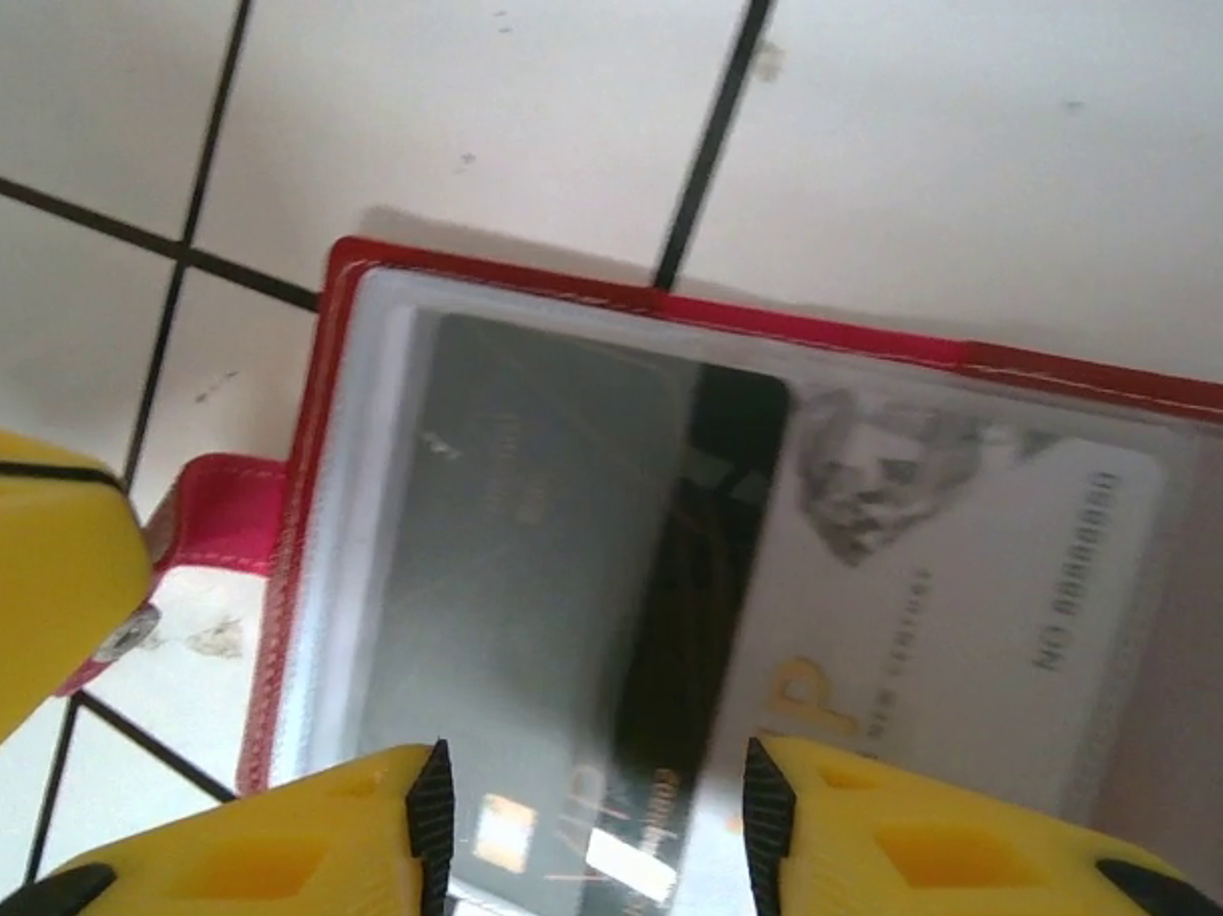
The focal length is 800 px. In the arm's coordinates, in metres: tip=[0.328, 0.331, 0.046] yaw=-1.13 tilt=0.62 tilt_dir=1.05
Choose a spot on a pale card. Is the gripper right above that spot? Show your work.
Pale card: at (962, 543)
Where the gripper would land: (661, 728)
Error right in the picture ≈ 0.041 m
Error up in the picture ≈ 0.026 m
Picture right, in the arm's axes = (cos(yaw), sin(yaw)) = (cos(-1.13), sin(-1.13)) = (0.427, -0.904)
Picture up, in the arm's axes = (-sin(yaw), cos(yaw)) = (0.904, 0.427)
Move = error right · picture right + error up · picture up = 0.041 · (0.427, -0.904) + 0.026 · (0.904, 0.427) = (0.041, -0.026) m
Goal = tip + move = (0.328, 0.331) + (0.041, -0.026) = (0.369, 0.305) m
Distance to move = √(0.041² + (-0.026)²) = 0.049 m
Lined up (within 0.02 m)? 0.049 ≥ 0.02, so no
